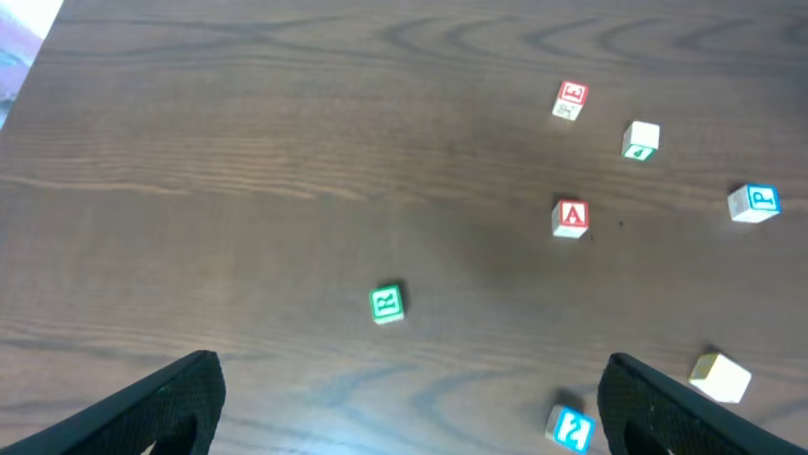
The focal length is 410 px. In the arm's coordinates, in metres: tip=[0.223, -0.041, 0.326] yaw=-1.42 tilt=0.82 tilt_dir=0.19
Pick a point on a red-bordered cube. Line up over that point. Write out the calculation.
Red-bordered cube: pixel (571, 212)
Going straight down, the gripper lands at: (418, 382)
Offset right in the image ≈ 0.161 m
Offset up in the image ≈ 0.170 m
Image right, in the arm's axes = (cos(yaw), sin(yaw)) = (cos(-1.42), sin(-1.42)) = (0.150, -0.989)
Image up, in the arm's axes = (-sin(yaw), cos(yaw)) = (0.989, 0.150)
Move = offset right * image right + offset up * image up = 0.161 * (0.150, -0.989) + 0.170 * (0.989, 0.150) = (0.192, -0.134) m
New position = tip + move = (0.223, -0.041) + (0.192, -0.134) = (0.415, -0.175) m
Length of the move = sqrt(0.192^2 + (-0.134)^2) = 0.234 m
Already lined up (within 0.02 m)? 0.234 >= 0.02, so no
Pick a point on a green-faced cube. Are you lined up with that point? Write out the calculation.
Green-faced cube: pixel (385, 297)
Going straight down, the gripper lands at: (418, 382)
Offset right in the image ≈ -0.032 m
Offset up in the image ≈ 0.080 m
Image right, in the arm's axes = (cos(yaw), sin(yaw)) = (cos(-1.42), sin(-1.42)) = (0.150, -0.989)
Image up, in the arm's axes = (-sin(yaw), cos(yaw)) = (0.989, 0.150)
Move = offset right * image right + offset up * image up = -0.032 * (0.150, -0.989) + 0.080 * (0.989, 0.150) = (0.074, 0.044) m
New position = tip + move = (0.223, -0.041) + (0.074, 0.044) = (0.297, 0.003) m
Length of the move = sqrt(0.074^2 + 0.044^2) = 0.086 m
Lined up (within 0.02 m)? 0.086 >= 0.02, so no
